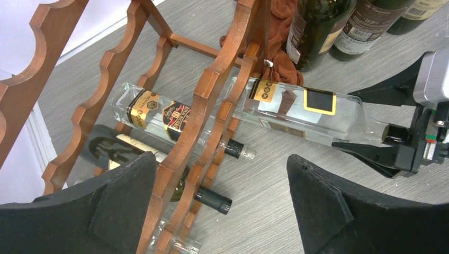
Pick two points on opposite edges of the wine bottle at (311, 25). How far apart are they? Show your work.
Real size ≈ 7.0 cm
Opposite edges: (294, 15), (334, 39)
Size in pixels = √((334 - 294)² + (39 - 15)²) = 47 px
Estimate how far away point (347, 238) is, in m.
0.074
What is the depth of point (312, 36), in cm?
32.8
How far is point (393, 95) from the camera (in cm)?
27.2
